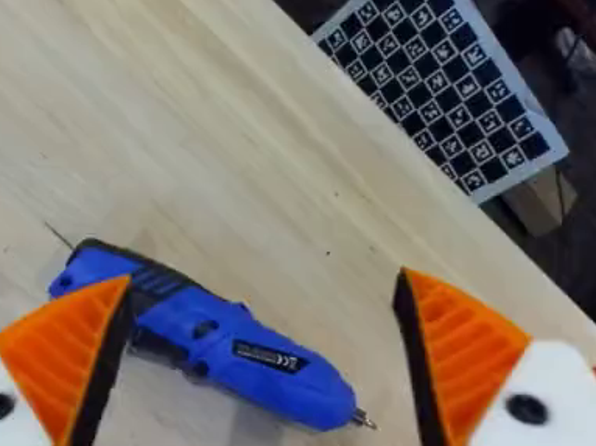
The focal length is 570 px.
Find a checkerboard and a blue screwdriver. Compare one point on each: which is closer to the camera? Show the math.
Checkerboard: pixel (441, 78), depth ≈ 141.3 cm
Blue screwdriver: pixel (209, 339), depth ≈ 33.9 cm
Compare the depths: 33.9 < 141.3
Closer to the camera: blue screwdriver
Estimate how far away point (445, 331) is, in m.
0.177
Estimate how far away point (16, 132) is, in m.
0.375
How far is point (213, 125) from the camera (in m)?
0.452
